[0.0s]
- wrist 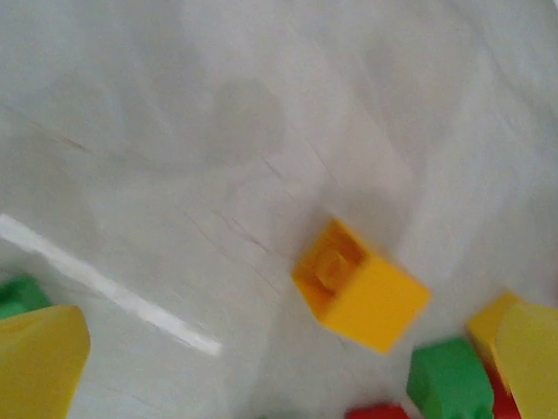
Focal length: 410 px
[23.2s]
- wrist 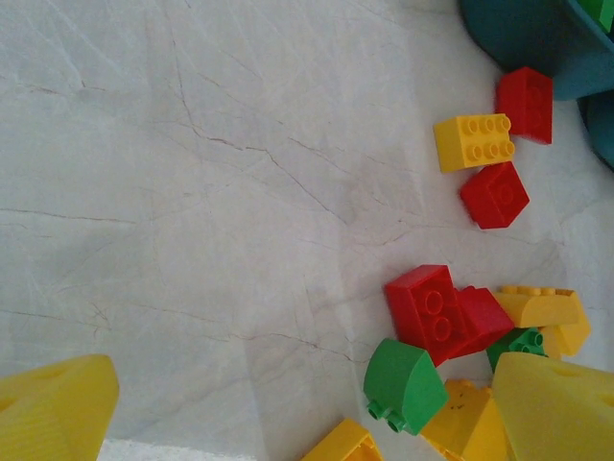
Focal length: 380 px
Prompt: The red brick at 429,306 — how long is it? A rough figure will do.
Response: 5 centimetres.

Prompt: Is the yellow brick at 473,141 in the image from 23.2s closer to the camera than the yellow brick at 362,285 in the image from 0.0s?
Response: No.

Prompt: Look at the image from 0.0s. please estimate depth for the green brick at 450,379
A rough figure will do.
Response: 20 centimetres.

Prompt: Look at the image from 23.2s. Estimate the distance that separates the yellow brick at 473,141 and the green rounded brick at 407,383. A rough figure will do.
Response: 15 centimetres.

